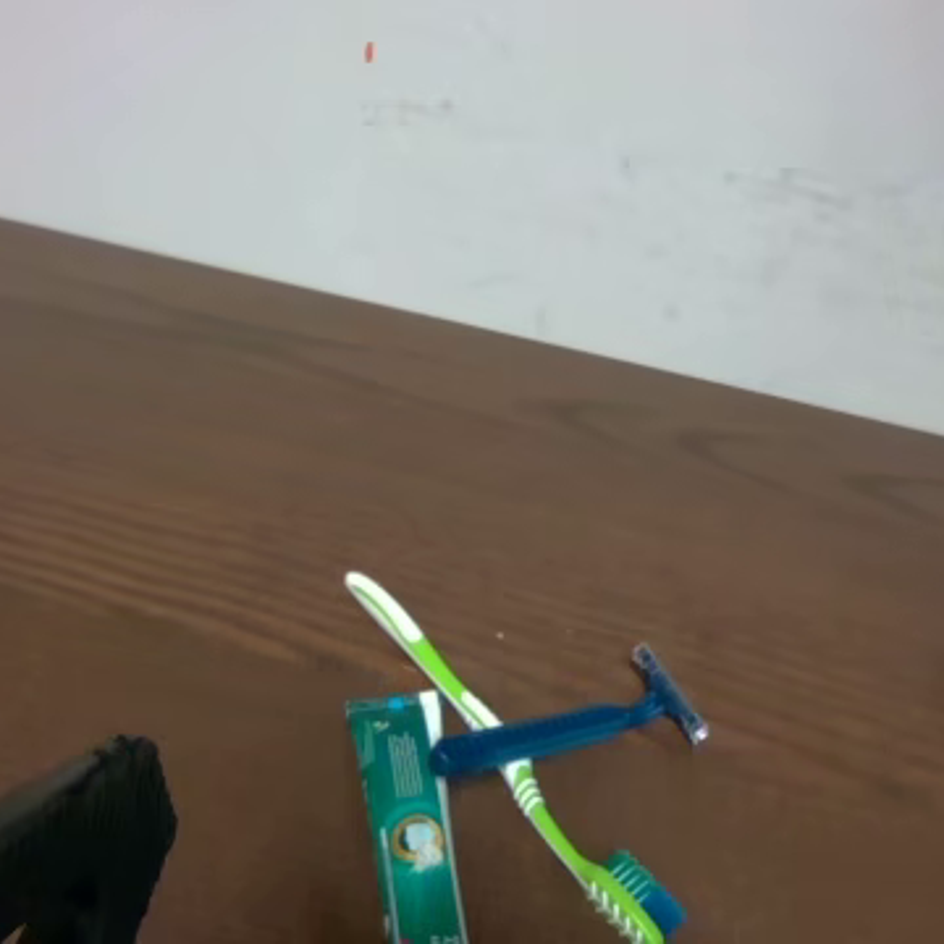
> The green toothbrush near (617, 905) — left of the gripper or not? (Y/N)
N
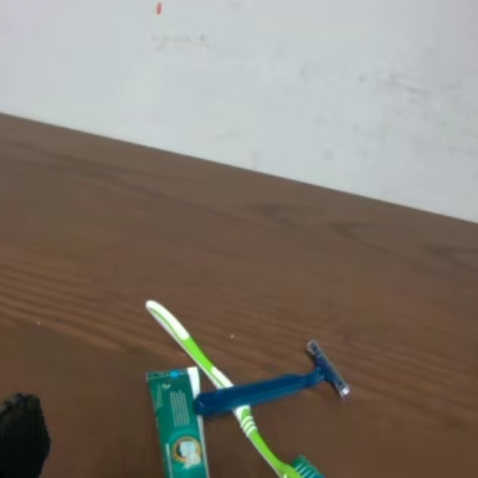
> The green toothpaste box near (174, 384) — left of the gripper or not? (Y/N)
Y
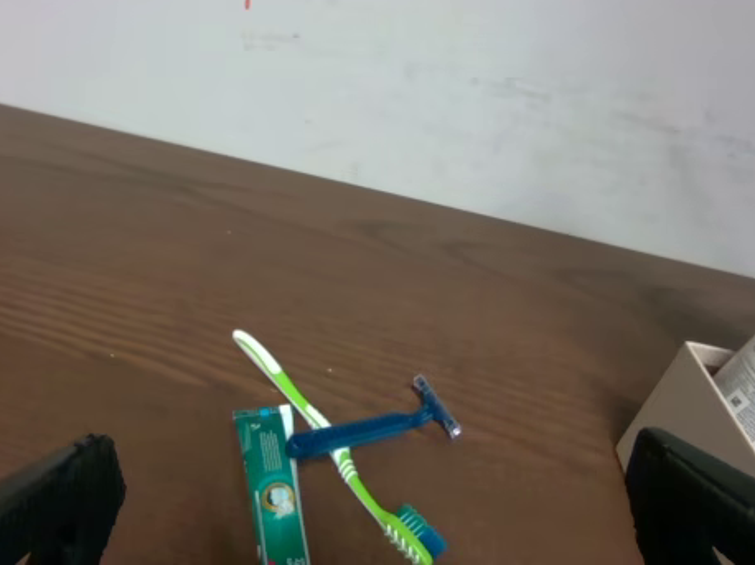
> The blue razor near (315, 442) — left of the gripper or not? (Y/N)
Y
